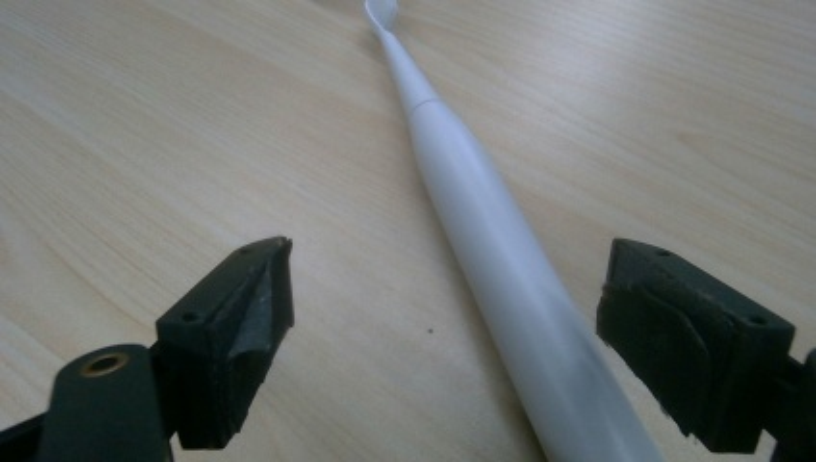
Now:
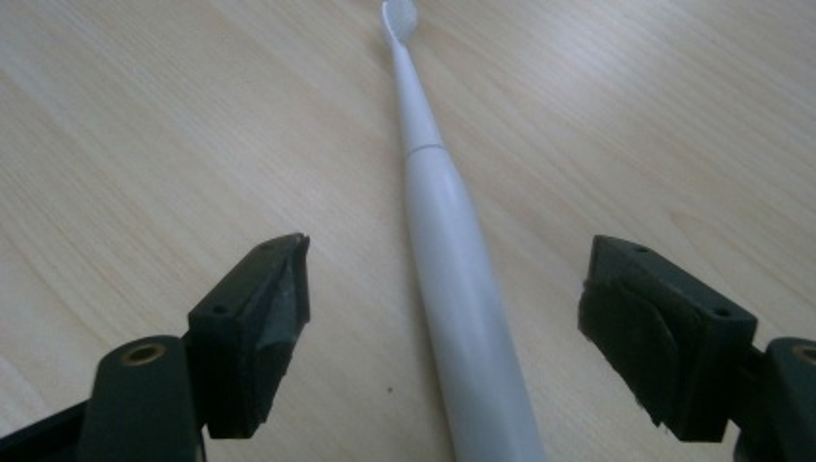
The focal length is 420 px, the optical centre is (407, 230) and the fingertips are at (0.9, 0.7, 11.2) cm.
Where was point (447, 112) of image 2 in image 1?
[440, 84]
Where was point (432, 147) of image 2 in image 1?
[430, 101]
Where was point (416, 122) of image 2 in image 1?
[411, 84]
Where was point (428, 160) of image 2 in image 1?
[429, 114]
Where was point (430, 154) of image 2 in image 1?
[430, 108]
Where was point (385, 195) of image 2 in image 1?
[396, 160]
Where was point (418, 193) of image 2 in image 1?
[426, 143]
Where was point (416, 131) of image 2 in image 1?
[412, 92]
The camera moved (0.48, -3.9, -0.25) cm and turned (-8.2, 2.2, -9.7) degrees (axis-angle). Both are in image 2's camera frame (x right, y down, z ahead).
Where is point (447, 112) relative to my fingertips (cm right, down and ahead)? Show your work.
Match in image 1: (440, 84)
Lens distortion: small
Corrected for the turn = (440, 84) rotated by (8.2, -2.2, 9.7) degrees = (456, 20)
Shift in y = 20 - 112 = -92 px
Pixels from centre = 20 - 230 = -210 px
Depth = (focal length × move down - pixels from centre × move ahead) / shift = (420 × (-3.9) - (-210) × (-0.25)) / (-92) = (-1638 - 52.5) / (-92) = -1690.5 / (-92) = 18.4 cm
Right of the camera = (x - centre x) × depth / focal length = (447 - 407) × 18.4 / 420 = 1.8 cm
Down from the camera = (y - centre y) × depth / focal length = (112 - 230) × 18.4 / 420 = -5.2 cm
From the fingertips = (right, down, depth) - fingertips = (1.8, -5.2, 18.4) - (0.9, 0.7, 11.2) = (0.9, -5.9, 7.2) cm
If I closed now, would that point be between the fingertips? no
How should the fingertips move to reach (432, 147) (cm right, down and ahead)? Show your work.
Match in image 1: (430, 101)
Lens distortion: small
Corrected for the turn = (430, 101) rotated by (8.2, -2.2, 9.7) degrees = (443, 37)
Shift in y = 37 - 147 = -110 px
Pixels from centre = 37 - 230 = -193 px
Depth = (focal length × move down - pixels from centre × move ahead) / shift = (420 × (-3.9) - (-193) × (-0.25)) / (-110) = (-1638 - 48.25) / (-110) = -1686.25 / (-110) = 15.3 cm
Right of the camera = (x - centre x) × depth / focal length = (432 - 407) × 15.3 / 420 = 0.9 cm
Down from the camera = (y - centre y) × depth / focal length = (147 - 230) × 15.3 / 420 = -3.0 cm
From the fingertips = (right, down, depth) - fingertips = (0.9, -3.0, 15.3) - (0.9, 0.7, 11.2) = (0.0, -3.7, 4.1) cm
If I closed now, would that point be between the fingertips? no
